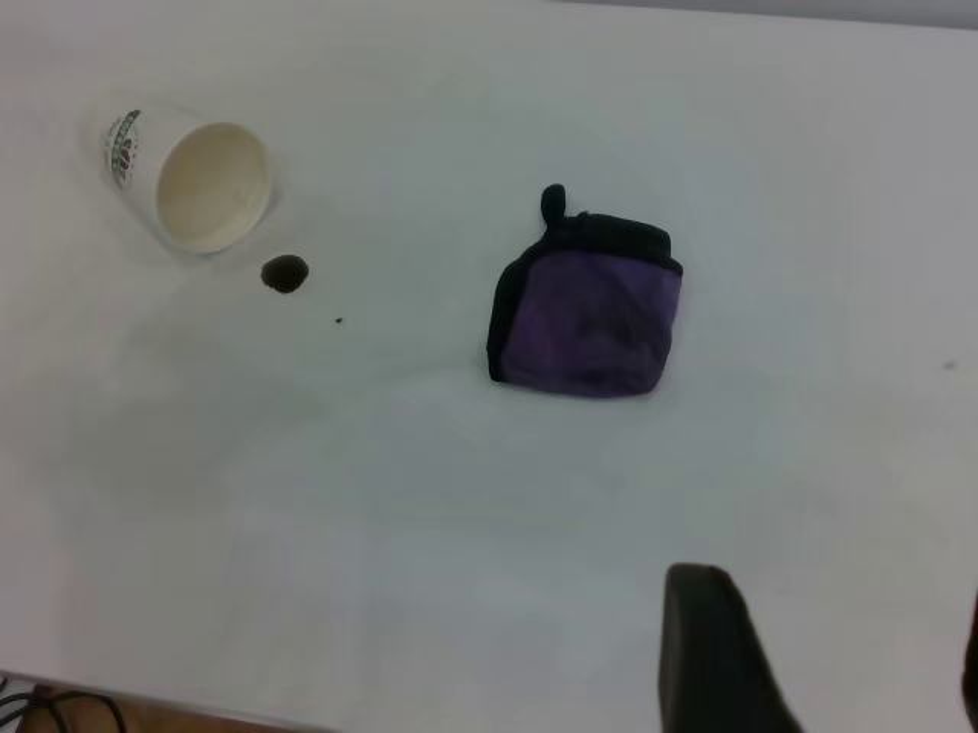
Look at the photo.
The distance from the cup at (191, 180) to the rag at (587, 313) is 27.6 cm.
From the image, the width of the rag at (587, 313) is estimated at 11.2 cm.
